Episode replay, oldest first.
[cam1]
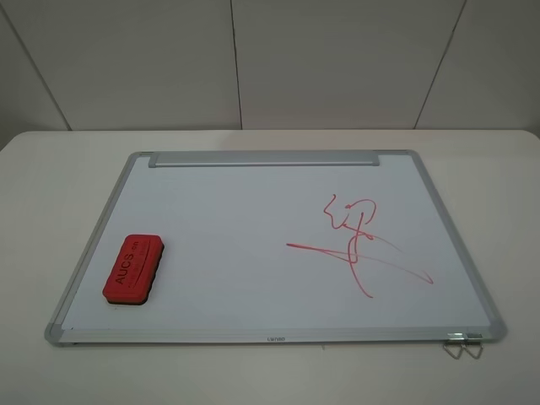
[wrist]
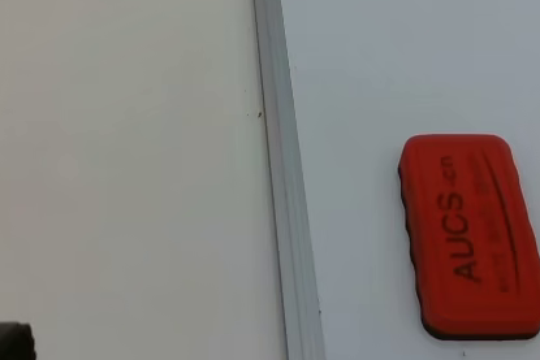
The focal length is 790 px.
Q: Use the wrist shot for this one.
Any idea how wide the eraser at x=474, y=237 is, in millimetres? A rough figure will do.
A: 51 millimetres
